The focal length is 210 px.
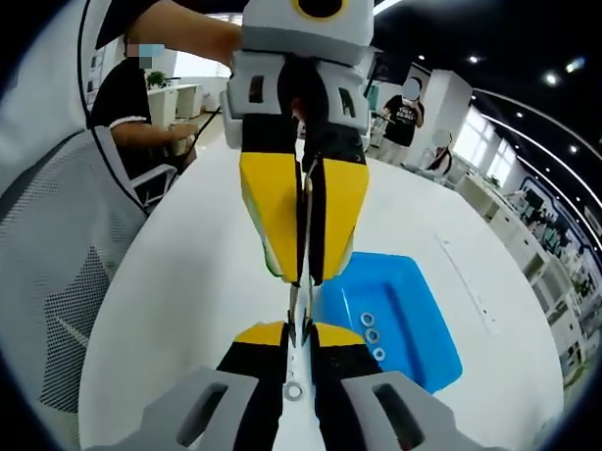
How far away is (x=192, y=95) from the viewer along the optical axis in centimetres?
283.7

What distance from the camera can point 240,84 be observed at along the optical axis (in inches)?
3.25

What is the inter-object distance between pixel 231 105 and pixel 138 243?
0.774 ft

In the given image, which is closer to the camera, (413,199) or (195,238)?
(195,238)

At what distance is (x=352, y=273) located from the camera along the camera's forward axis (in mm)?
235

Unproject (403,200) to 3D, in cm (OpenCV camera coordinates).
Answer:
(28.4, -7.1, 52.4)

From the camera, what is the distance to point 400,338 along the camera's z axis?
0.20m

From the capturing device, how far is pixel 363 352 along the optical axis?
7.3 cm

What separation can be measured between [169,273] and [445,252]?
50.8 centimetres

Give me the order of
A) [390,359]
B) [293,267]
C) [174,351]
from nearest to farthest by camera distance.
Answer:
[293,267] < [174,351] < [390,359]

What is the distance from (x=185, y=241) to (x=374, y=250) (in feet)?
0.92

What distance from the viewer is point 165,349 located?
5.22 inches

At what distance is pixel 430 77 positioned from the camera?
270.8 cm

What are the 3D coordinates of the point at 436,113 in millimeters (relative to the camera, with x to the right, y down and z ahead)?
(2450, -2056, 2752)

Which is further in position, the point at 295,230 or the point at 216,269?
the point at 216,269

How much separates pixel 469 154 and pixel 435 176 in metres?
2.75

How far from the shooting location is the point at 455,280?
0.31 metres

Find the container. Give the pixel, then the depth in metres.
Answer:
(408, 304), 0.224 metres

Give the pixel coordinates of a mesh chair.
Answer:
(55, 315)
